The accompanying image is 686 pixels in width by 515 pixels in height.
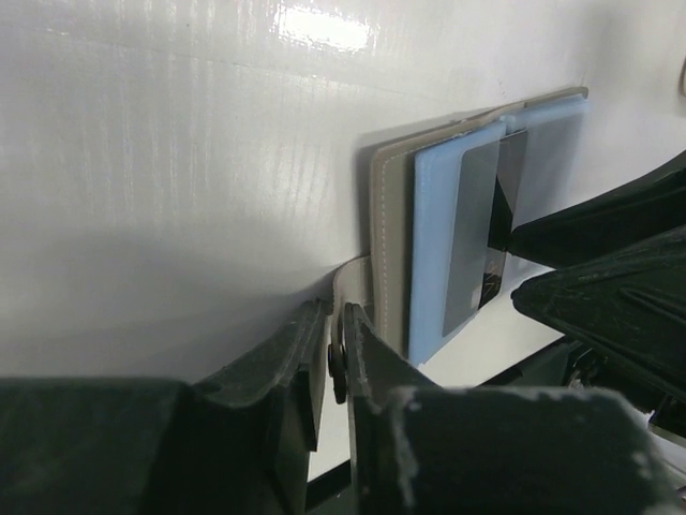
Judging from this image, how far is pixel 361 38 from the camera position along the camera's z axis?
0.12 meters

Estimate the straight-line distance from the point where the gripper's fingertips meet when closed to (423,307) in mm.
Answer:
39

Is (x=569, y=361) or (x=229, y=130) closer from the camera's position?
(x=229, y=130)

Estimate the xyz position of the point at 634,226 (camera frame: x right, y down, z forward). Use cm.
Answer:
(13.0, -1.6, 18.9)

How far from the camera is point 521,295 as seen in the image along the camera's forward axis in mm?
161

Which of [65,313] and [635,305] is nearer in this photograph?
[65,313]

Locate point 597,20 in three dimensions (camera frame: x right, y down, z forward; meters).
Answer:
(0.124, -0.119, 0.205)

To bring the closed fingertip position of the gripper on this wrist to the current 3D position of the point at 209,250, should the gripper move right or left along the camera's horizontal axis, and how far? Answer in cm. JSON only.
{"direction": "left", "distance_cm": 3.3}

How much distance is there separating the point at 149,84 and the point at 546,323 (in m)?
0.15

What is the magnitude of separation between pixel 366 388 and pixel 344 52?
3.72 inches

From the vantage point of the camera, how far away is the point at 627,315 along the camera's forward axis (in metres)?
0.15

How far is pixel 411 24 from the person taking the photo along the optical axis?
0.431 ft

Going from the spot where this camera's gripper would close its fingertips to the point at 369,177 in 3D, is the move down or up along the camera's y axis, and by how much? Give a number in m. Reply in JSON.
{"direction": "up", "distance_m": 0.044}

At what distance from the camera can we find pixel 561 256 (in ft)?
0.67

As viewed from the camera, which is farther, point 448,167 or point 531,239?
point 531,239

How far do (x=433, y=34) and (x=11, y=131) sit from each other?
0.400 feet

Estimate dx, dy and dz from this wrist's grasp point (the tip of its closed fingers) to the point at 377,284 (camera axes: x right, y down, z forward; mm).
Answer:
(15, -8, 2)

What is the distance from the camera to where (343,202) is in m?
0.14

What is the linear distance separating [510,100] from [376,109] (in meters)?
0.08

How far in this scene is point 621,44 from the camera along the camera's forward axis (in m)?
0.23

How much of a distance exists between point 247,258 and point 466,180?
3.44 inches

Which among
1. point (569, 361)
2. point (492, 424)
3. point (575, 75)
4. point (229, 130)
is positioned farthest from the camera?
point (569, 361)

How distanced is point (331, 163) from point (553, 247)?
13.0 cm

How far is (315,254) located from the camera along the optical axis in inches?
5.53

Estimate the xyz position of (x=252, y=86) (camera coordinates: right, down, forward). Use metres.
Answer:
(-0.024, -0.044, 0.106)

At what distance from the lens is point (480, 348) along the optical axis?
257 mm

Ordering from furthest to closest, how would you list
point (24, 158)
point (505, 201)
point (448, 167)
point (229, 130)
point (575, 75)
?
point (575, 75), point (505, 201), point (448, 167), point (229, 130), point (24, 158)
